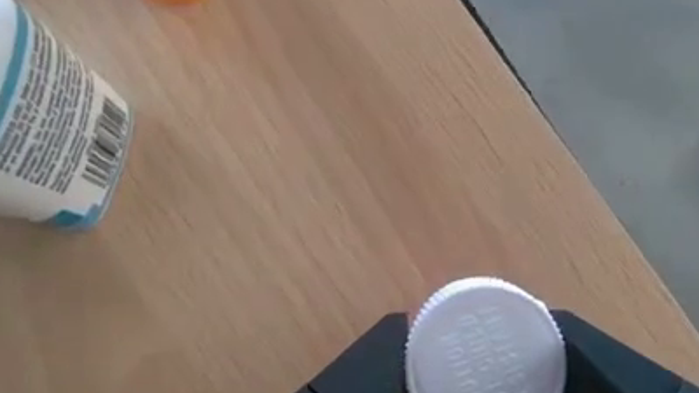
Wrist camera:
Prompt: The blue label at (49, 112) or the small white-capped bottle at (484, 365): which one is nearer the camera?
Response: The small white-capped bottle

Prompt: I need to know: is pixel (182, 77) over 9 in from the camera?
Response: Nope

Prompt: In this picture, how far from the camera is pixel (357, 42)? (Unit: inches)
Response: 6.3 in

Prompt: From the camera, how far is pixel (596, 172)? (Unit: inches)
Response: 45.4 in

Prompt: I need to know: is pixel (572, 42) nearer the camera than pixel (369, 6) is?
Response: Nope

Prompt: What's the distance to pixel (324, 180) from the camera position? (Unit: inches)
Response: 6.1 in

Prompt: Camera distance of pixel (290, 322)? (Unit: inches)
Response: 5.8 in

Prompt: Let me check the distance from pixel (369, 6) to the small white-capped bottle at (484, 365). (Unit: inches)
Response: 4.4 in

